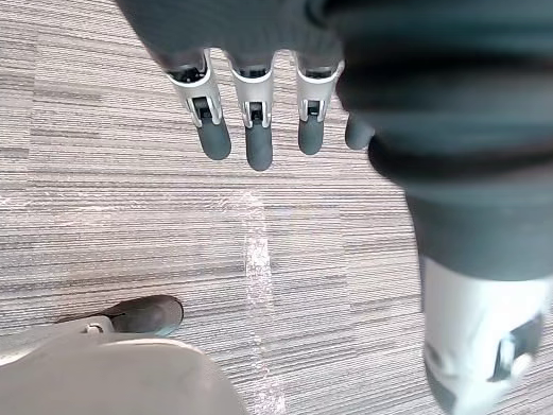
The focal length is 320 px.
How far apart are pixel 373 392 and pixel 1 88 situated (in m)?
0.81

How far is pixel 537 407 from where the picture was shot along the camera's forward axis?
0.74m

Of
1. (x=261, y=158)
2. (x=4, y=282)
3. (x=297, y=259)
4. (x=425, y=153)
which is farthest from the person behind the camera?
(x=297, y=259)

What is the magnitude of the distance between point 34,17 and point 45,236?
34.7cm

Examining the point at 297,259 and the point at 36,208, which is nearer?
the point at 36,208

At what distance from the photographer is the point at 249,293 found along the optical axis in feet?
1.84

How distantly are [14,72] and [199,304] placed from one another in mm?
454

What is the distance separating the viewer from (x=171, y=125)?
1.811 feet

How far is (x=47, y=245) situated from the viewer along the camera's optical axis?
475 millimetres

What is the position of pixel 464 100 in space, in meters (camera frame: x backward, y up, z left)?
(-0.040, 0.014, -0.024)

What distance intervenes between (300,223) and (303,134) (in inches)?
17.55

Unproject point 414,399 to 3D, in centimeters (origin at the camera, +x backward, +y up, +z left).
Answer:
(-64.2, -38.1, -27.5)

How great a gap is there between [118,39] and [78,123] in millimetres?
163

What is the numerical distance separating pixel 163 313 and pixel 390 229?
1.520 ft

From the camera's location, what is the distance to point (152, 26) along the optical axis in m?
0.07

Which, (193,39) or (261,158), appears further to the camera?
(261,158)

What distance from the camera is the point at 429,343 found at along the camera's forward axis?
6.8 centimetres

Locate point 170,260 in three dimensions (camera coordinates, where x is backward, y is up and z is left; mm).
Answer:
(-523, -85, 171)

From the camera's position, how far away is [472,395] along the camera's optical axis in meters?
0.07

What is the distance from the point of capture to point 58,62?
20.12 inches

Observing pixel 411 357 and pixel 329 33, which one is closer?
pixel 329 33

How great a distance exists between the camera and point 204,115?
14.2 cm

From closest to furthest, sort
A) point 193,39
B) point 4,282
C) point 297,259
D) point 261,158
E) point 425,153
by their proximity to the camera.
point 425,153, point 193,39, point 261,158, point 4,282, point 297,259
